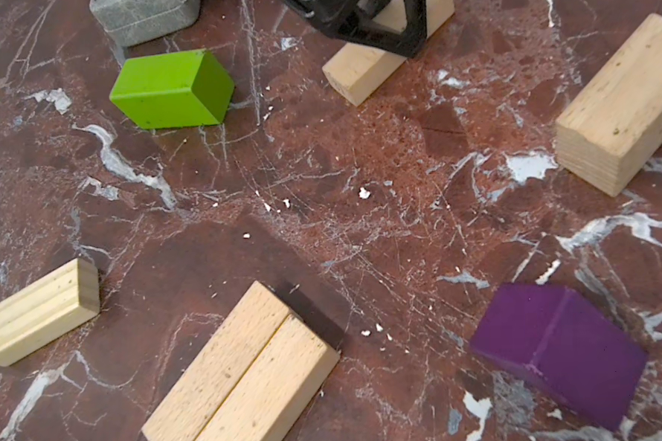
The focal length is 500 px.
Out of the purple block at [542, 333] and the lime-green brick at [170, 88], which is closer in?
the purple block
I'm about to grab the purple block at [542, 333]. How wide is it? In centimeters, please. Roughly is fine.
about 3 centimeters
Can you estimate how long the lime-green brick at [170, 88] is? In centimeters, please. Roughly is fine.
about 7 centimeters
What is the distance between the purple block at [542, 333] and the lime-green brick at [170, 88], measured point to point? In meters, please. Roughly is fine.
about 0.23 meters
